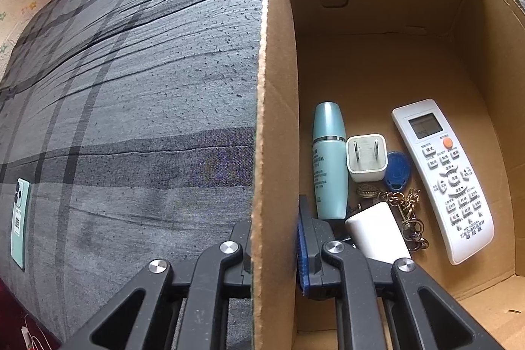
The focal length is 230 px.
Operator: quick one: does the brass keychain move right or left to get to the open cardboard box at (276,69)?
Robot: left
Operator: Which way does the white tube have to go in the picture to reach the white charger plug? Up or down?
Robot: up
Operator: Toward the white tube: must the open cardboard box at (276,69) shift left or right in the frame?
Robot: right
